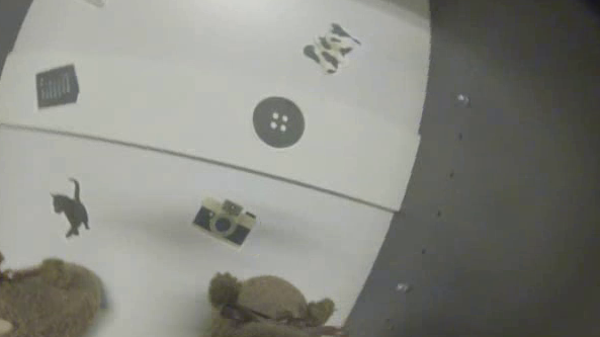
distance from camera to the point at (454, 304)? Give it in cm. 16.8 centimeters
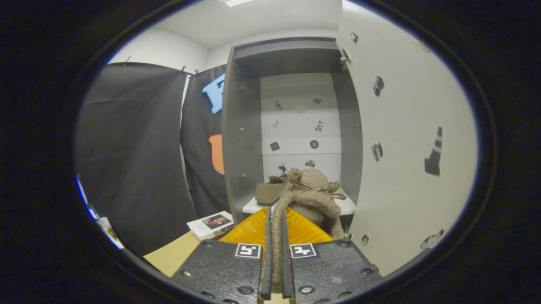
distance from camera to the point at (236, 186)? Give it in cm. 36.6 centimeters
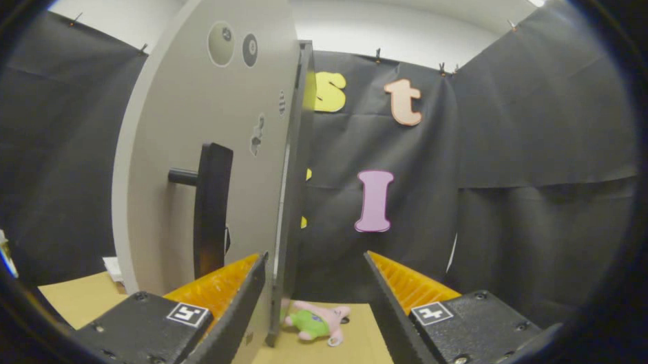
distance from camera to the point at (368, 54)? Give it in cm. 108.7 centimeters
